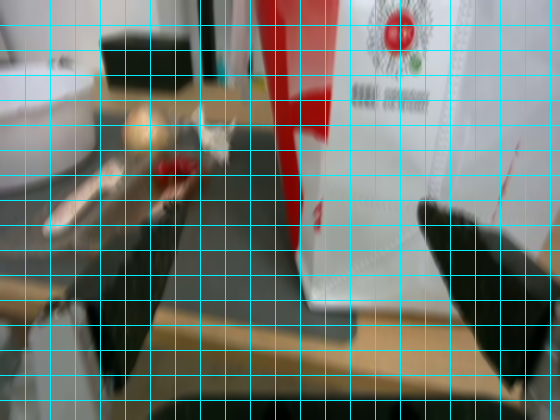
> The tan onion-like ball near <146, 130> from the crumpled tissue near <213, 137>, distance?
11.0 cm.
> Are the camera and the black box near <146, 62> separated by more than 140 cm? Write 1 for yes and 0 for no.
0
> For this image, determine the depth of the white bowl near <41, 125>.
39.0 cm.
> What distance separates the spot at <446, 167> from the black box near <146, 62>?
75.9 cm.
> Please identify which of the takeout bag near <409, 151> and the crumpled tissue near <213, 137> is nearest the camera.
The takeout bag.
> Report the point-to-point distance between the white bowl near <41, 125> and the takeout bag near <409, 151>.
46.6 cm.
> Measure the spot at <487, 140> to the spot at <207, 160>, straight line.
35.4 cm.
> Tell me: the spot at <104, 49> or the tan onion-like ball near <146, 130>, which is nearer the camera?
The tan onion-like ball near <146, 130>.
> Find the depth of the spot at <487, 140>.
21.2 cm.
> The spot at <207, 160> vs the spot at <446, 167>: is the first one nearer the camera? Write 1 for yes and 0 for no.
0
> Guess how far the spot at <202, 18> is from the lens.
91.7 cm.
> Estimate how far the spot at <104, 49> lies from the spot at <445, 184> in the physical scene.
84.7 cm.
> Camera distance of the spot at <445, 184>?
22.5 cm.
